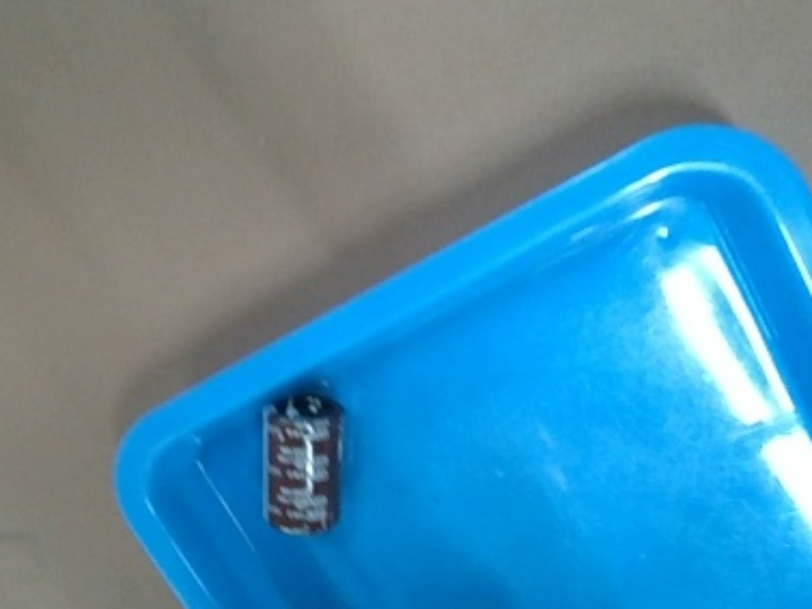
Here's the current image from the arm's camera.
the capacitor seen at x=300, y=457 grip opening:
0.028 m.
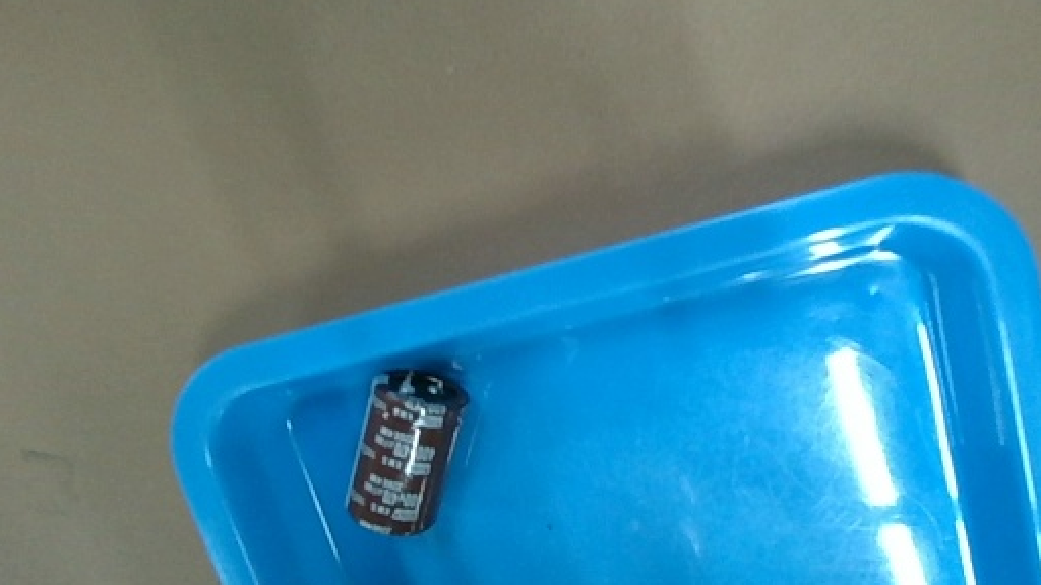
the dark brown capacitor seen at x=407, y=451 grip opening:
0.027 m.
